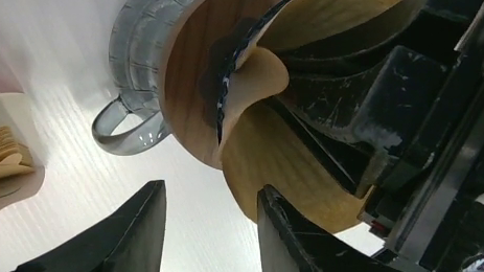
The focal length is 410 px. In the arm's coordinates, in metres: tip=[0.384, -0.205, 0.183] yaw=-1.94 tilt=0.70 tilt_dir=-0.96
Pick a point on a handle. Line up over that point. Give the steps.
Handle: at (131, 142)
Where the gripper would land: (147, 136)
Offset right in the image ~ -0.008 m
Offset up in the image ~ -0.003 m
Image right, in the arm's axes = (cos(yaw), sin(yaw)) = (cos(-1.94), sin(-1.94)) = (-0.361, -0.933)
Image up, in the arm's axes = (-sin(yaw), cos(yaw)) = (0.933, -0.361)
Move = offset right * image right + offset up * image up = -0.008 * (-0.361, -0.933) + (-0.003) * (0.933, -0.361) = (0.000, 0.009) m
New position = tip + move = (0.384, -0.205) + (0.000, 0.009) = (0.384, -0.196) m
Distance to move = sqrt(0.000**2 + 0.009**2) = 0.009 m
Lined up before the move (within 0.02 m)? 0.009 < 0.02, so yes
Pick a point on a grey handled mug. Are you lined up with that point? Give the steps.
Grey handled mug: at (144, 22)
Where the gripper would land: (147, 136)
Offset right in the image ~ 0.014 m
Offset up in the image ~ 0.059 m
Image right, in the arm's axes = (cos(yaw), sin(yaw)) = (cos(-1.94), sin(-1.94)) = (-0.361, -0.933)
Image up, in the arm's axes = (-sin(yaw), cos(yaw)) = (0.933, -0.361)
Move = offset right * image right + offset up * image up = 0.014 * (-0.361, -0.933) + 0.059 * (0.933, -0.361) = (0.050, -0.034) m
New position = tip + move = (0.384, -0.205) + (0.050, -0.034) = (0.434, -0.239) m
Distance to move = sqrt(0.050**2 + (-0.034)**2) = 0.060 m
Lined up (within 0.02 m)? 0.060 >= 0.02, so no
